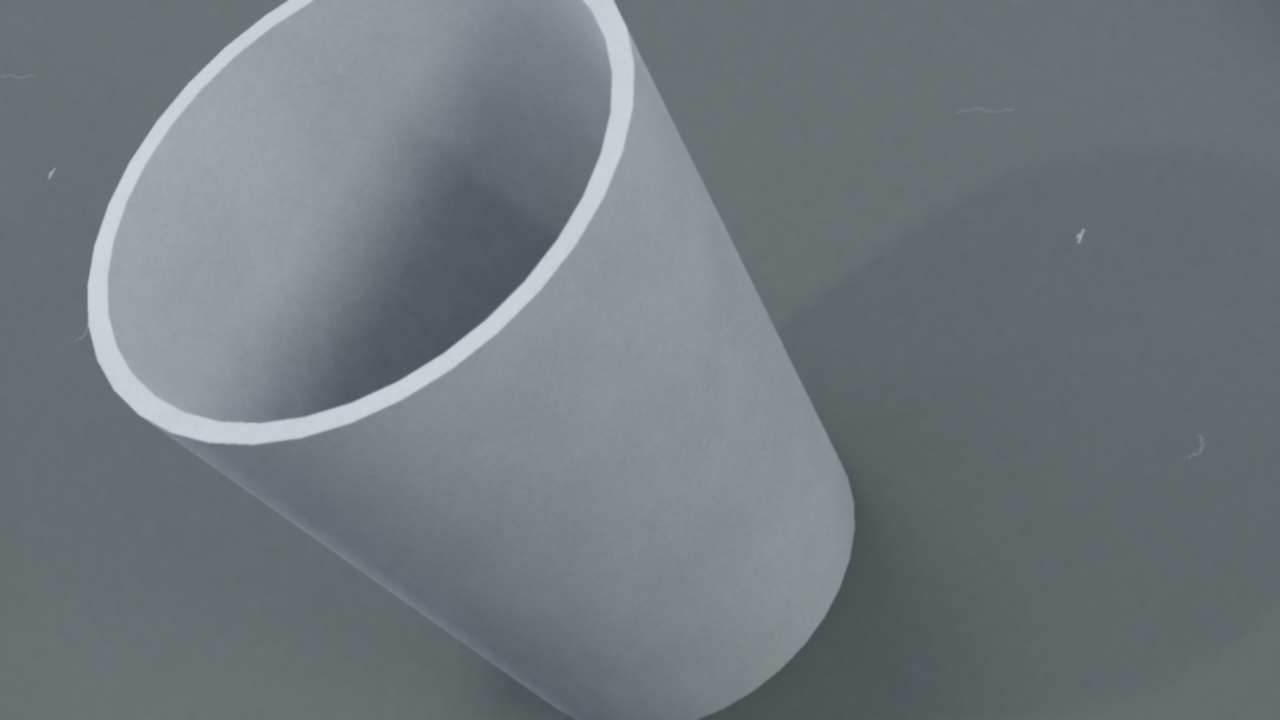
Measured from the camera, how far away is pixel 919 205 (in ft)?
1.57

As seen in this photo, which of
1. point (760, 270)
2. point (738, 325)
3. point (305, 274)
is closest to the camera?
point (738, 325)

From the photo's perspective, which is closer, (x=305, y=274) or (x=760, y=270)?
(x=305, y=274)

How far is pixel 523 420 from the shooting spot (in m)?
0.38

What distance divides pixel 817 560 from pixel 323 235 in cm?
8.2

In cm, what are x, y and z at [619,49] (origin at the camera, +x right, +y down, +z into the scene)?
(-0.3, -3.8, 38.6)

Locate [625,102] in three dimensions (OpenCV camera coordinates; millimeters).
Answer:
(-2, -31, 380)

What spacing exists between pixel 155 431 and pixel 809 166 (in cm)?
12.2

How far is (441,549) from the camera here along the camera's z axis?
1.302 feet

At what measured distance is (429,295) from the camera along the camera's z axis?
0.45 meters

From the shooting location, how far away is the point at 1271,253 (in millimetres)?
443

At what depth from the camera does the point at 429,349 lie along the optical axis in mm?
454

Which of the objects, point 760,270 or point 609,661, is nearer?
point 609,661

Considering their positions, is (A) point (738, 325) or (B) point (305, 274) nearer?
(A) point (738, 325)

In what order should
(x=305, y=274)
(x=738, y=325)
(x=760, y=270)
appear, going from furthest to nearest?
(x=760, y=270) > (x=305, y=274) > (x=738, y=325)

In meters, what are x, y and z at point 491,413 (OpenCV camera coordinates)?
(-0.018, 0.006, 0.376)

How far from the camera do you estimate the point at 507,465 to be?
1.260ft

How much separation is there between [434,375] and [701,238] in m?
0.05

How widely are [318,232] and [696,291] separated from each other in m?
0.07

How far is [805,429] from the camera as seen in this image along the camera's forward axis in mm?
432

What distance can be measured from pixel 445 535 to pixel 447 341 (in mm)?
66

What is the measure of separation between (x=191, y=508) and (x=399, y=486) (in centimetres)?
14.1

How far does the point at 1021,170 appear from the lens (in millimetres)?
474
